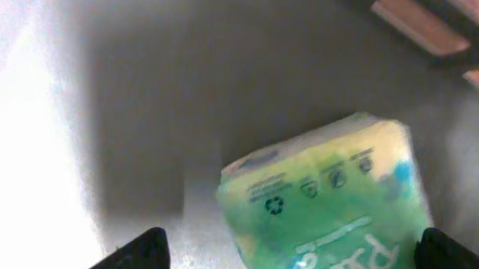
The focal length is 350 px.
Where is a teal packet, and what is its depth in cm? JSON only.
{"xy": [322, 200], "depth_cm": 9.3}
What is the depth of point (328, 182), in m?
0.09
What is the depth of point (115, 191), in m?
0.10
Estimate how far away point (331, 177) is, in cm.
9.3
